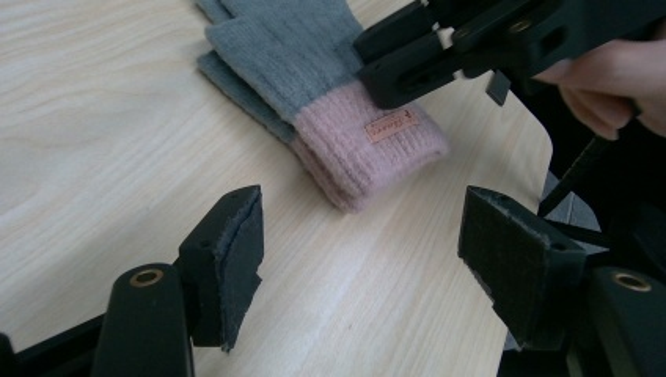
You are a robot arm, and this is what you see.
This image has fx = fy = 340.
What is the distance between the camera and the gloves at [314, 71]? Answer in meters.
0.20 m
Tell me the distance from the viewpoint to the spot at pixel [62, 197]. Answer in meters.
0.13 m
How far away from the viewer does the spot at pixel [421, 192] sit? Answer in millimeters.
223 mm
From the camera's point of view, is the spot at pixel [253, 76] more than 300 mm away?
Nope
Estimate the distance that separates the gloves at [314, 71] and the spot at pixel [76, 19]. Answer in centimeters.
12 cm
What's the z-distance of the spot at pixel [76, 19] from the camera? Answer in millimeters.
159 mm
